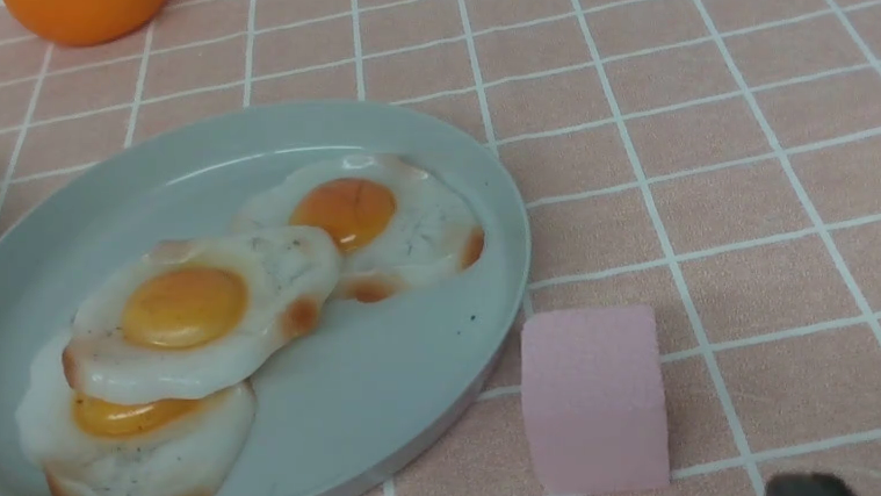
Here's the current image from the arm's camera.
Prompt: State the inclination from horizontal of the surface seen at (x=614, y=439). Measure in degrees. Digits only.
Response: 90

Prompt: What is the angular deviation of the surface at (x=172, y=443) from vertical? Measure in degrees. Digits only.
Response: 88

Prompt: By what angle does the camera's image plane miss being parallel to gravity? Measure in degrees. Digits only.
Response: 41

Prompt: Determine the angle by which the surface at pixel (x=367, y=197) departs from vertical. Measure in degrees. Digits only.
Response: 84

